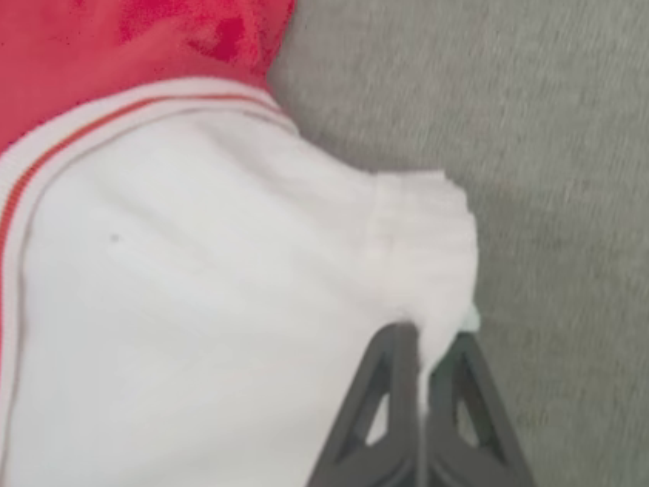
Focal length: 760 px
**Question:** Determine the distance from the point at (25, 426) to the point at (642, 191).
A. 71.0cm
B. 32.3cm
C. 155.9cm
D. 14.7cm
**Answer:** D.

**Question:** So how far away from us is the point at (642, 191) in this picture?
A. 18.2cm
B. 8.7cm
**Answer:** A.

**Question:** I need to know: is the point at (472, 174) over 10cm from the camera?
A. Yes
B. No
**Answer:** A.

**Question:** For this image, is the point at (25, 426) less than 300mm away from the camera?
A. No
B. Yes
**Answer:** B.

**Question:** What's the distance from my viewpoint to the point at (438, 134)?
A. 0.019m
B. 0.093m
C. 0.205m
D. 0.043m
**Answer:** C.

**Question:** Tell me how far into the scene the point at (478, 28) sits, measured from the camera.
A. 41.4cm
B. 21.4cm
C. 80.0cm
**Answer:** B.

